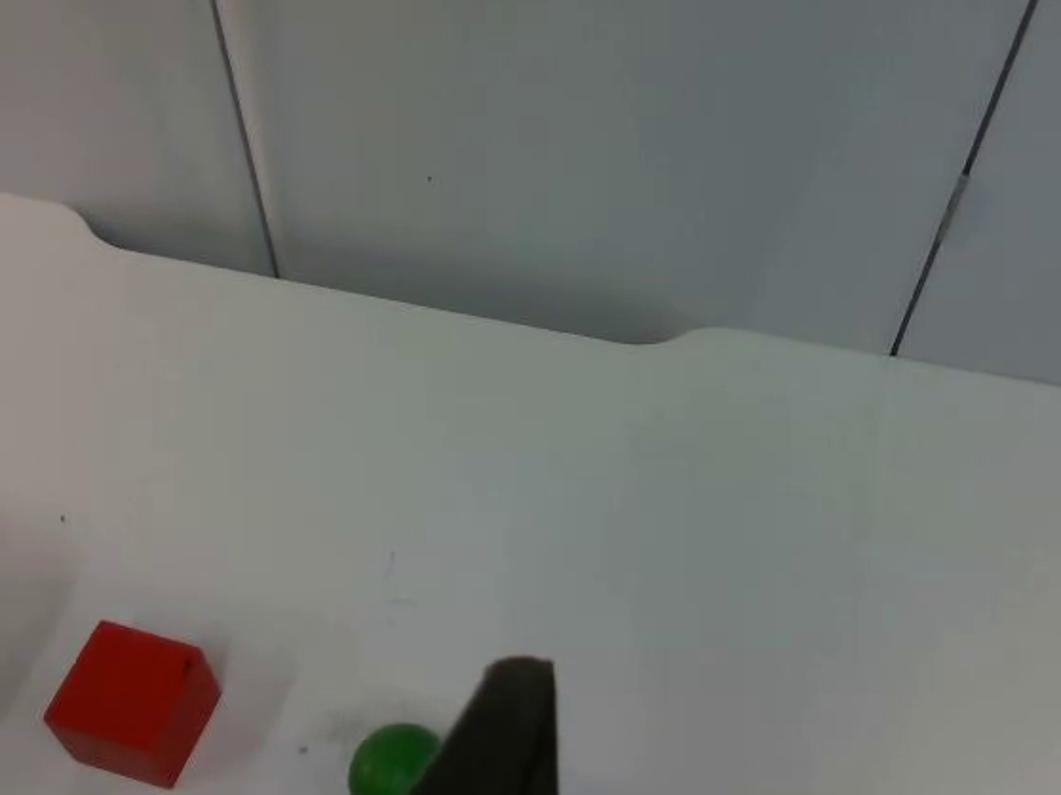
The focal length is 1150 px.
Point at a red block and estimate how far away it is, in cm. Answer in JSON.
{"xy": [128, 712], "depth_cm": 49.9}
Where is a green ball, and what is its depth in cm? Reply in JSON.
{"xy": [390, 759], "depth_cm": 50.4}
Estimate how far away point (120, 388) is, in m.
0.670
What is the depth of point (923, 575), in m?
0.631
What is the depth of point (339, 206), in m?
0.716
